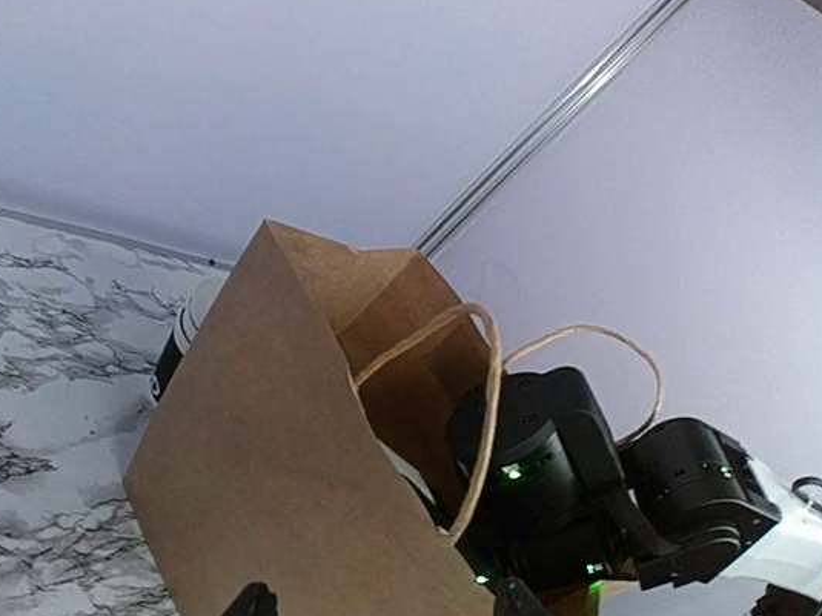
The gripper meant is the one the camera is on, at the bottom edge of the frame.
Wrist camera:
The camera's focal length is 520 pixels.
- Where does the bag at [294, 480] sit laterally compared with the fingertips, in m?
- left 0.04 meters
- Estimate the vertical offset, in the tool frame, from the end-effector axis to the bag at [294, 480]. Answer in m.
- down 0.09 meters
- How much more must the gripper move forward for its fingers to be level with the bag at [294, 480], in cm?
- 14 centimeters
